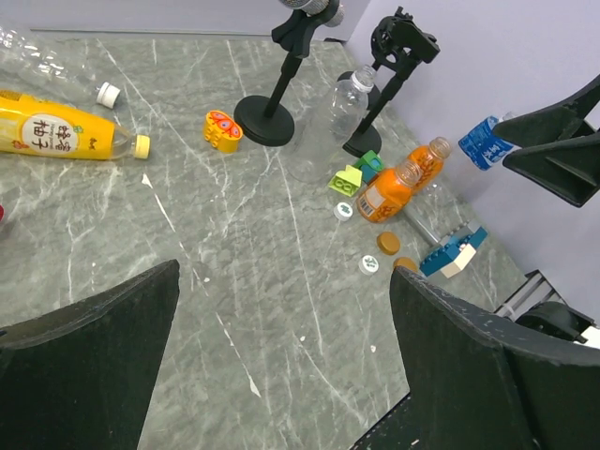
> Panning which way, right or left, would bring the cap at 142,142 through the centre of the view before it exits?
left
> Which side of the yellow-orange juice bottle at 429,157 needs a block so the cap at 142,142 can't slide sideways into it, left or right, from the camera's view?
left
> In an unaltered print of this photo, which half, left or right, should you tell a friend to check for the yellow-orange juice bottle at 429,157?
right
